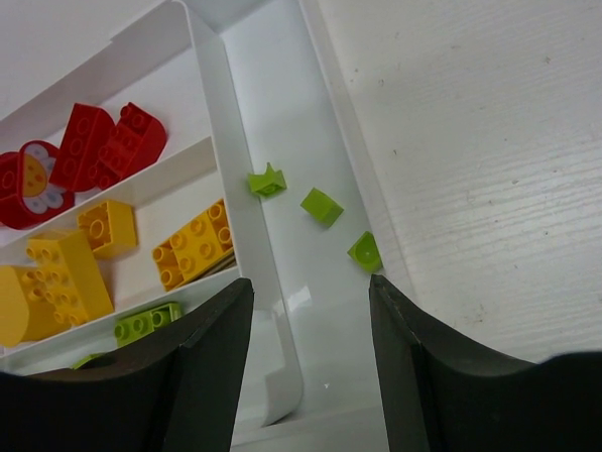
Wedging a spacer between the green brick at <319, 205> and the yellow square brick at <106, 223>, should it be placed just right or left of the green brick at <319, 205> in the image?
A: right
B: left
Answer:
B: left
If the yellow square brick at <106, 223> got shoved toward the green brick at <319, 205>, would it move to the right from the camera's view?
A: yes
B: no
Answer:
A: yes
